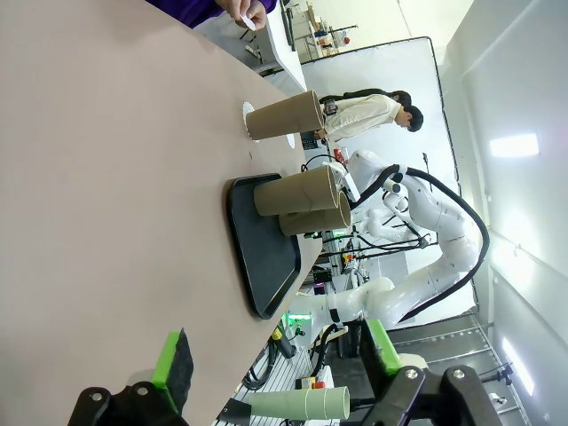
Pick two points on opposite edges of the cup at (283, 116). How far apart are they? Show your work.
Physical span ≈ 6.9 cm
Endpoints: (280, 102), (287, 133)
Span in the image = sqrt((287 - 280)^2 + (133 - 102)^2) = 32 px
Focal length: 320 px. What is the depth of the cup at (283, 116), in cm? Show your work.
Distance = focal length * physical span / span in the image = 320 * 6.9 / 32 = 69.0 cm
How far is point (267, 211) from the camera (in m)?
0.642
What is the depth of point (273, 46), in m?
1.193
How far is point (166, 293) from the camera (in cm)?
33.9
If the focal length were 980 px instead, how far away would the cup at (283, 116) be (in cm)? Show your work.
Distance = focal length * physical span / span in the image = 980 * 6.9 / 32 = 211.3 cm
